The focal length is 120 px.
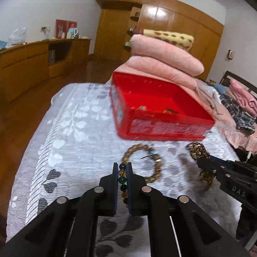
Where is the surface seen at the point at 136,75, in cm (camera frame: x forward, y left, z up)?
(36.9, -2.9, 17.1)

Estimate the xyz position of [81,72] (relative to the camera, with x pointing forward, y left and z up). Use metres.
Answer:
(1.912, 0.827, 1.032)

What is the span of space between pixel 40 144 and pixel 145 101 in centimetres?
31.7

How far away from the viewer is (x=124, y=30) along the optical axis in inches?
107.43

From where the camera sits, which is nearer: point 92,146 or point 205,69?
point 92,146

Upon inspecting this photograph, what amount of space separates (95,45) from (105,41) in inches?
13.92

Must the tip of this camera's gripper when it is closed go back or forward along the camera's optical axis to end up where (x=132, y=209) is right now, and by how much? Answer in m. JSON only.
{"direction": "back", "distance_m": 0.065}

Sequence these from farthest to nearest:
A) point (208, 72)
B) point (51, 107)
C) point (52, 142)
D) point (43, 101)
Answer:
1. point (208, 72)
2. point (43, 101)
3. point (51, 107)
4. point (52, 142)

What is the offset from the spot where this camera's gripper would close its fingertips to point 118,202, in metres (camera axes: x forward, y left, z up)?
(0.008, 0.005, -0.054)

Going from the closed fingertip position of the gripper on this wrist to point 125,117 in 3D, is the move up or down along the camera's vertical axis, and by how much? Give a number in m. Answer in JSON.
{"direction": "up", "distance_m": 0.059}

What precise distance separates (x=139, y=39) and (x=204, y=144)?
880 millimetres

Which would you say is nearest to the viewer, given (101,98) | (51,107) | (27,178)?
(27,178)

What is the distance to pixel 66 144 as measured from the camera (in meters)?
0.183

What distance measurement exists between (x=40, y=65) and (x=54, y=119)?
1568 mm

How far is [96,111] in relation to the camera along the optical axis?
276 mm

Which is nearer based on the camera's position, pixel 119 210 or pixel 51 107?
pixel 119 210

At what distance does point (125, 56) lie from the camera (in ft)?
10.591

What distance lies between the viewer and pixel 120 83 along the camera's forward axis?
37.3cm

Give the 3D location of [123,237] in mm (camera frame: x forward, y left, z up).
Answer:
(100, 5, -128)

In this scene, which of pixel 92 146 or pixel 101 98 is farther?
pixel 101 98

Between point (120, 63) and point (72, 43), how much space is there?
1747 millimetres

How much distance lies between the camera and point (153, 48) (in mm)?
780

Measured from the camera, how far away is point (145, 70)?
2.933 feet

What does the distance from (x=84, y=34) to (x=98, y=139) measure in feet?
11.501

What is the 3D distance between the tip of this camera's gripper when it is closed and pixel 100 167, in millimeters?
56

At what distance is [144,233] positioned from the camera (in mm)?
108

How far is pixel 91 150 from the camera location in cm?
19.0
